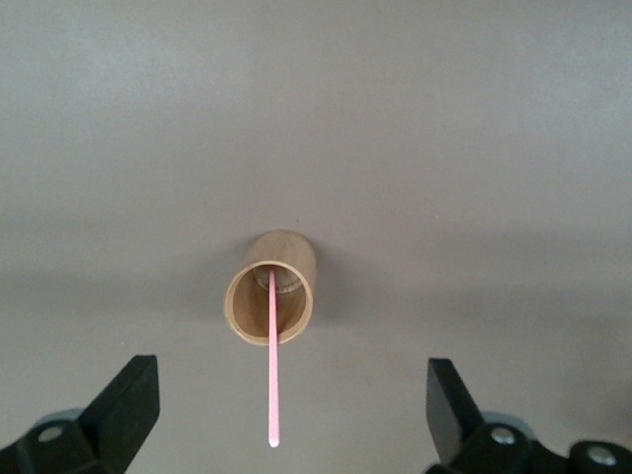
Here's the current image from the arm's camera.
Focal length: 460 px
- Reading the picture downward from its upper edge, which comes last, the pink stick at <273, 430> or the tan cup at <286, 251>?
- the pink stick
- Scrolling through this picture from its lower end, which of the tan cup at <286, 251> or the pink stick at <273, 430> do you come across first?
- the pink stick
